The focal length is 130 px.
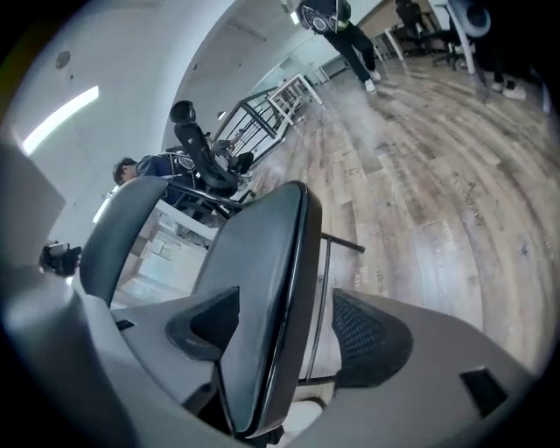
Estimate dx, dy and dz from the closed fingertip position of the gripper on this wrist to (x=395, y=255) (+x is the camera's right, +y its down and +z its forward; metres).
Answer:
(0.388, 0.057, 0.259)

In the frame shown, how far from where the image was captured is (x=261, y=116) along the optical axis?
203.7 cm

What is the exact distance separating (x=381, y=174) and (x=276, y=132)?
249.7cm

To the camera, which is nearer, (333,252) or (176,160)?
(333,252)

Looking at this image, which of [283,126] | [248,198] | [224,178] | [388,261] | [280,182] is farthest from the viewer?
[283,126]

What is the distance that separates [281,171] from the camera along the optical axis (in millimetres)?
1402

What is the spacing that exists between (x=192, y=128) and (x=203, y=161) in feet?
0.927

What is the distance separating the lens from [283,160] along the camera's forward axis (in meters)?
1.541

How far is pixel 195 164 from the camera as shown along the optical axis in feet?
2.750

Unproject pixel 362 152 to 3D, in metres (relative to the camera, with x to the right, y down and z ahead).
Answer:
(0.497, -0.442, 0.700)

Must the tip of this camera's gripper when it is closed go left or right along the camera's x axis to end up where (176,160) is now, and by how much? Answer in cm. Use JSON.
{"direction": "left", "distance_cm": 88.3}

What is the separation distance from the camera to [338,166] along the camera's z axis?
792 millimetres

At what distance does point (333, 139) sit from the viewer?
3.298 feet

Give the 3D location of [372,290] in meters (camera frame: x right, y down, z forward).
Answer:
(0.295, 0.224, 0.363)

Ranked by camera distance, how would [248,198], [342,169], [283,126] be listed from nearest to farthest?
1. [342,169]
2. [248,198]
3. [283,126]

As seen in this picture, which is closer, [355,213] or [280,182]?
[355,213]

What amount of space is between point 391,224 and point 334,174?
48.4 centimetres

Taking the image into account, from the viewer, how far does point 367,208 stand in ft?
1.708

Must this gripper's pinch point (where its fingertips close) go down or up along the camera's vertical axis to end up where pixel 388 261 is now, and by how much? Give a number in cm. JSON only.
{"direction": "down", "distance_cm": 7.8}

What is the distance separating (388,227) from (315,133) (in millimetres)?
1418

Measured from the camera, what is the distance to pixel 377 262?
1.305 feet

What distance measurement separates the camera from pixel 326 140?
1082 millimetres

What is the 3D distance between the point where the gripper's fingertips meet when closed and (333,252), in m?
0.492

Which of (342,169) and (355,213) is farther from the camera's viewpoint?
(342,169)

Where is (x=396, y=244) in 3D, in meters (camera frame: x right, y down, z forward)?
(0.397, 0.076, 0.376)

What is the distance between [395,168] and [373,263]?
47.7 cm

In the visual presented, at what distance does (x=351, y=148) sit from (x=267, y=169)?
49.51 inches
